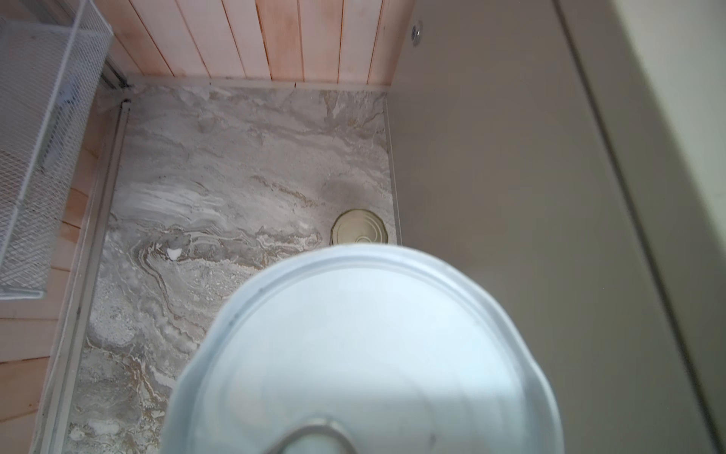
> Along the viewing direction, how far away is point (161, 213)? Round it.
41 centimeters.
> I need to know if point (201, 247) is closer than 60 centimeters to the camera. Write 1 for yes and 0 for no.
1
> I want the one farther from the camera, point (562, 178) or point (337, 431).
Point (562, 178).
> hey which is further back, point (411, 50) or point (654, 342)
Point (411, 50).
